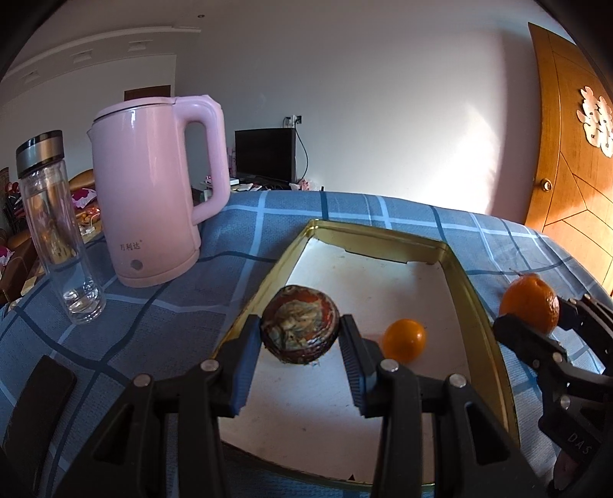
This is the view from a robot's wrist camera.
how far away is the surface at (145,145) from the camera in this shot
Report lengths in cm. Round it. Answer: About 19 cm
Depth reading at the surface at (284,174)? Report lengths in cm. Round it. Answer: About 173 cm
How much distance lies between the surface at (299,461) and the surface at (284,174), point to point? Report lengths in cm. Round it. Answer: About 182 cm
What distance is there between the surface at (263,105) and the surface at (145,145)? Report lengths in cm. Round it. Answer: About 207 cm
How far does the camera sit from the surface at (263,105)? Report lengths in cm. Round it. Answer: About 179 cm
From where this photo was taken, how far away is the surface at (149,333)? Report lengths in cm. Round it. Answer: About 19 cm
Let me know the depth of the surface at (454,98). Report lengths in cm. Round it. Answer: About 83 cm
